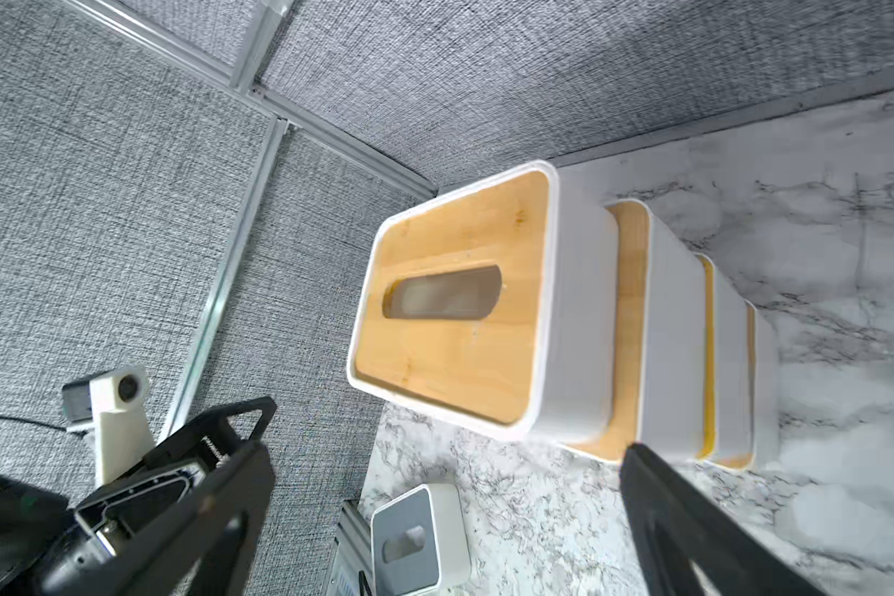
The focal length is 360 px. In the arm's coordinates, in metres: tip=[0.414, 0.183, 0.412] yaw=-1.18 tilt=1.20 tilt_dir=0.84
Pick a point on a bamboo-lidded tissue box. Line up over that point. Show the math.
Bamboo-lidded tissue box: at (484, 331)
Going straight down, the gripper lands at: (784, 491)
Gap right in the image ≈ -0.035 m
Gap up in the image ≈ 0.059 m
Image right, in the arm's axes = (cos(yaw), sin(yaw)) = (cos(-1.18), sin(-1.18)) = (0.381, -0.925)
Image up, in the arm's axes = (-sin(yaw), cos(yaw)) = (0.925, 0.381)
Move = gap right · image right + gap up · image up = -0.035 · (0.381, -0.925) + 0.059 · (0.925, 0.381) = (0.041, 0.055) m
New position = tip + move = (0.414, 0.183) + (0.041, 0.055) = (0.455, 0.238) m
Length of the move = √(0.041² + 0.055²) = 0.069 m
Lined up before the move (within 0.02 m)? 0.069 ≥ 0.02, so no
